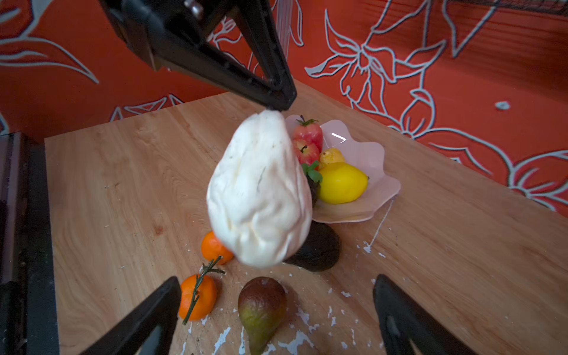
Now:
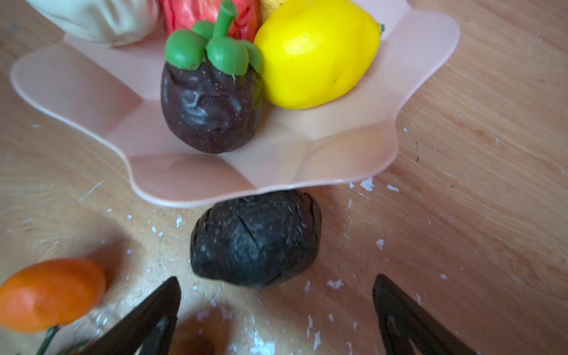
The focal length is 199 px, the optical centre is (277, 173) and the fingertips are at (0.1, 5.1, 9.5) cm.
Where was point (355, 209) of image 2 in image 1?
[359, 259]
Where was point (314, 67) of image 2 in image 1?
[340, 186]
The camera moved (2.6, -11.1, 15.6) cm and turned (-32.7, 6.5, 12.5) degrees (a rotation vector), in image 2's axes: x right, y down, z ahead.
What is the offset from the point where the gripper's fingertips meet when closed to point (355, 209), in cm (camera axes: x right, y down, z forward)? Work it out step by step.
In image 1: (359, 259)
Lens distortion: small, but non-square pixels can throw off triangulation
Depth: about 16.0 cm
Right of the camera: about 6.2 cm
Down from the camera: about 2.7 cm
From the fingertips = (right, down, depth) - fingertips = (6.2, 2.7, 16.0) - (0.1, 5.1, 9.5) = (6.1, -2.4, 6.5) cm
Would closing now pinch that exact spot? no
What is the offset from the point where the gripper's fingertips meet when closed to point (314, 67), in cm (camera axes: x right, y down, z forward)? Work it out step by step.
In image 1: (340, 186)
Lens distortion: small, but non-square pixels can throw off triangulation
Depth: about 11.8 cm
Right of the camera: about 2.2 cm
Down from the camera: about -5.9 cm
From the fingertips = (right, down, depth) - fingertips = (2.2, -5.9, 11.8) - (0.1, 5.1, 9.5) = (2.1, -11.0, 2.3) cm
Would closing now pinch that exact spot? no
